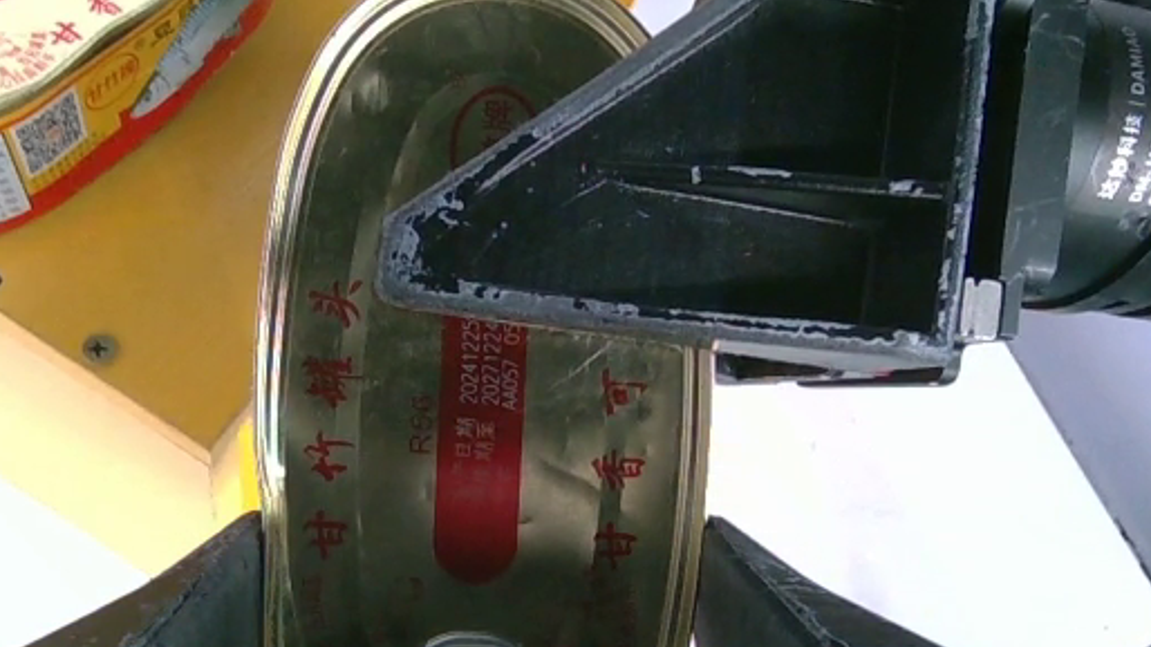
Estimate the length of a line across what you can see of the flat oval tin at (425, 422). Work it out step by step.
Actual size ≈ 7.0 cm
Endpoints: (258, 422), (704, 422)
Size in the image = 704 - 258 = 446 px
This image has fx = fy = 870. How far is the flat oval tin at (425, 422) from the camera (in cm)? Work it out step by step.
Distance = focal length × actual size / size in the image = 870 × 7.0 / 446 = 13.7 cm
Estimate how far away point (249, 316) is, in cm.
22.9
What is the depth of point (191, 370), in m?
0.220
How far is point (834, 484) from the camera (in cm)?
67.2
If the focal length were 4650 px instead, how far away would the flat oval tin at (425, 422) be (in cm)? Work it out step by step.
Distance = focal length × actual size / size in the image = 4650 × 7.0 / 446 = 73.0 cm
